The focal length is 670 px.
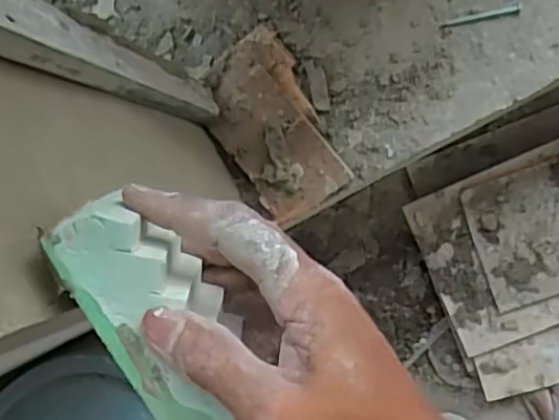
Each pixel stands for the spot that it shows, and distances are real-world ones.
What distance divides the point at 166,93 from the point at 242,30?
176mm

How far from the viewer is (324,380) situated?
0.786ft

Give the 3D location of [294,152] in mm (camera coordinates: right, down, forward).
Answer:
(14, -55, 652)

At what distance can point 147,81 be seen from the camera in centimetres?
49.2

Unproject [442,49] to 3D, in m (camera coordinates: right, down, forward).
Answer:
(0.155, -0.153, 0.645)

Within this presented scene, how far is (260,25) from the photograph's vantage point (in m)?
0.668

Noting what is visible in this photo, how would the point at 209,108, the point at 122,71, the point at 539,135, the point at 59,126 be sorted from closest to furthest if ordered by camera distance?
the point at 59,126 < the point at 122,71 < the point at 209,108 < the point at 539,135

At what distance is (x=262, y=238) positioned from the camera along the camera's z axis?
26.7 cm

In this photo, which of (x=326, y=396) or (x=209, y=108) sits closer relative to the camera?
(x=326, y=396)

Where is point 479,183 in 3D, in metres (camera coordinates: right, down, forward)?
(0.250, -0.033, 0.844)

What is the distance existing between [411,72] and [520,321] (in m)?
0.398

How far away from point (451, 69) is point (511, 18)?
0.071 m

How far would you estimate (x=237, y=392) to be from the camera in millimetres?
243

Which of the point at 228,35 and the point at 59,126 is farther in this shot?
the point at 228,35

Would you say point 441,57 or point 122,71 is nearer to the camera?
point 122,71

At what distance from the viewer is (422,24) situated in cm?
64.6

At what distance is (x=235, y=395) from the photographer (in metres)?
0.243

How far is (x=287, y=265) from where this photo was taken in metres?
0.265

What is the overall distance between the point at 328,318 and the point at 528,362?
723mm

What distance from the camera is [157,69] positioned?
0.521 metres

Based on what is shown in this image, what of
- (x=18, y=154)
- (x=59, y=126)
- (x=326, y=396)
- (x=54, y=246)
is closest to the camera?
(x=326, y=396)

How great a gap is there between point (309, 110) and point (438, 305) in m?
0.395

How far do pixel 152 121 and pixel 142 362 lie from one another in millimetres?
287
